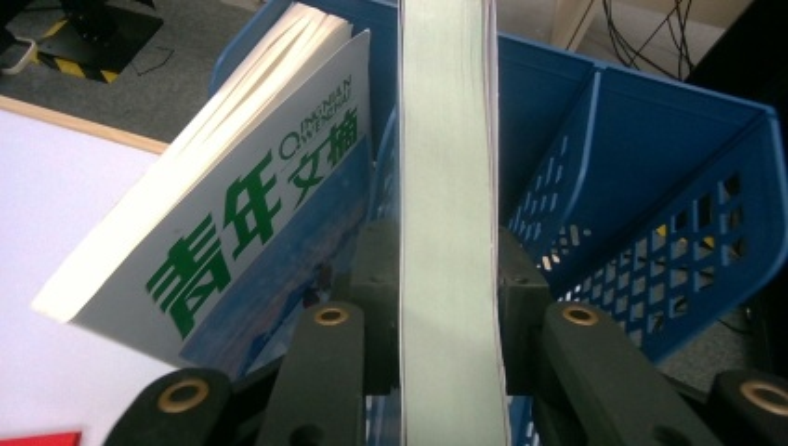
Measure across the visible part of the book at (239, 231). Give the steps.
Physical span ~ 18.1 cm
Opposite edges: (136, 348), (367, 86)
Apparent span = sqrt((367 - 136)**2 + (348 - 86)**2) = 349 px
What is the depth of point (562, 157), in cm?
20.7
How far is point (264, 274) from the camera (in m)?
0.24
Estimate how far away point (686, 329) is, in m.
0.20
